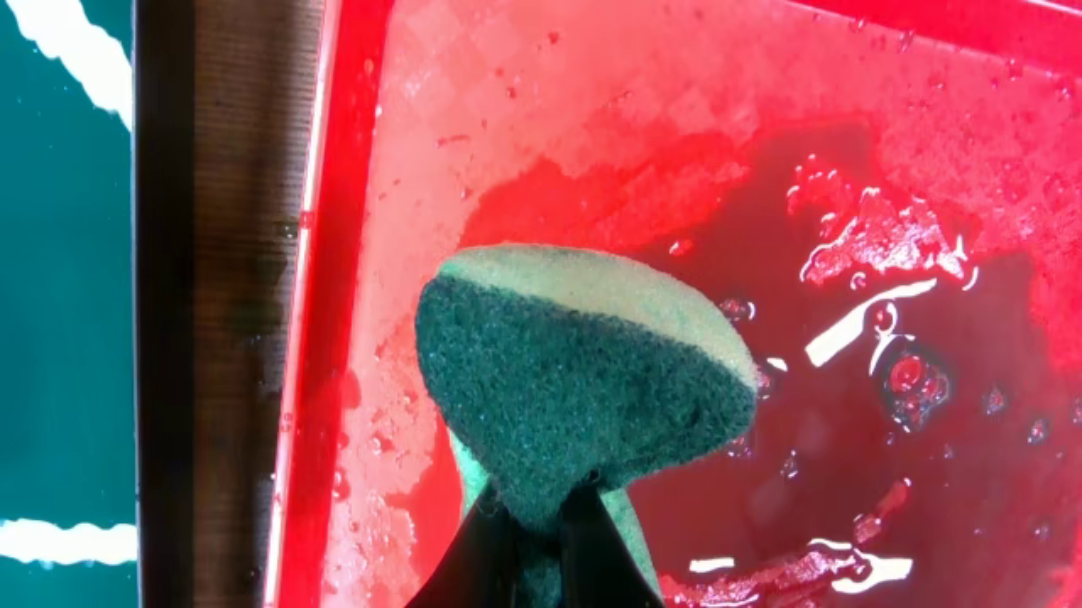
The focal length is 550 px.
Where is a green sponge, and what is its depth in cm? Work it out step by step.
Pixel: (587, 369)
Endpoints: (515, 245), (640, 475)
Span in pixels = √((640 - 515)² + (475 - 245)²) = 262 px
Real span ≈ 4.1 cm
Depth = focal length · real span / span in pixels = 550 · 4.1 / 262 = 8.6 cm
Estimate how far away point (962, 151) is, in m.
0.185
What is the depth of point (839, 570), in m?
0.206
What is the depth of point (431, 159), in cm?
16.0
